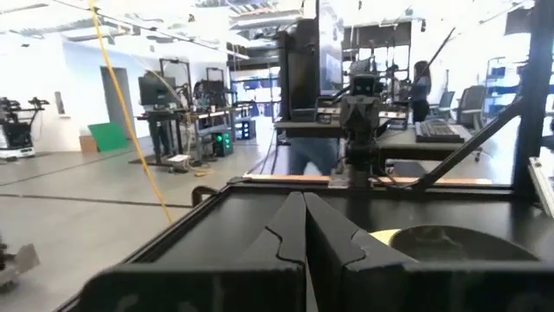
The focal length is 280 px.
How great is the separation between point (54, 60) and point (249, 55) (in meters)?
3.63

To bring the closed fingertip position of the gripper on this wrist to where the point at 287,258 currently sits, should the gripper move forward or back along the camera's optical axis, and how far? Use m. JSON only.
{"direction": "back", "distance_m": 0.050}

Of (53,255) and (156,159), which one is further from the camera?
(156,159)

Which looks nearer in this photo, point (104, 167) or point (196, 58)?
point (104, 167)

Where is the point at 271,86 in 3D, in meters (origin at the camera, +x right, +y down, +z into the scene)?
(-0.140, -1.292, 5.018)

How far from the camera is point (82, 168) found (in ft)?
14.99

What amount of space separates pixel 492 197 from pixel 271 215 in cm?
51.0

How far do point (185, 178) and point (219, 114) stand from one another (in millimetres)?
1435

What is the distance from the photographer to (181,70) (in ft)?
16.45

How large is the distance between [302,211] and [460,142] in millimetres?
1041

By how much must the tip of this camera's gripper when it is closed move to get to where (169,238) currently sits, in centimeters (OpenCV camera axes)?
(-22.0, 13.4, 42.4)

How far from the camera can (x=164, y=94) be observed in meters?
4.15

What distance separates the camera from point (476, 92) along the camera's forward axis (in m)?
3.77

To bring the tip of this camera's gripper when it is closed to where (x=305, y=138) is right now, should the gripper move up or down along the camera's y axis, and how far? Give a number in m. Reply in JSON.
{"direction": "up", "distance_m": 0.103}

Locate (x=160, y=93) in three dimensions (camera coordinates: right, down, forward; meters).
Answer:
(-1.749, -0.962, 4.114)

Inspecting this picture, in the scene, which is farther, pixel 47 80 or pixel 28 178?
pixel 47 80

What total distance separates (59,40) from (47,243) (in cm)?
462.8

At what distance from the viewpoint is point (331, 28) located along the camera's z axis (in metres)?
1.20

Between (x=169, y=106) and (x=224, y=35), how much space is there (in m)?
1.88

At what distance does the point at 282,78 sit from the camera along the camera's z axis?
1.24 meters

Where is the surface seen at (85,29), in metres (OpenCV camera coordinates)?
(-3.499, -2.334, 4.998)

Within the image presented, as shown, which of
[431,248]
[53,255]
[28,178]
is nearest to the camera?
[431,248]

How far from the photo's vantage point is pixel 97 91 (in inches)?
223.96

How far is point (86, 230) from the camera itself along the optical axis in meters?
2.47

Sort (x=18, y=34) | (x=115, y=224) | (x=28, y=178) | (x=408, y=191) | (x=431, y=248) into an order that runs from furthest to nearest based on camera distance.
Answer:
(x=18, y=34), (x=28, y=178), (x=115, y=224), (x=408, y=191), (x=431, y=248)

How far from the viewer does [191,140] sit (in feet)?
14.71

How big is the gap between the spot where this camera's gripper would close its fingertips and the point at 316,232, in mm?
30
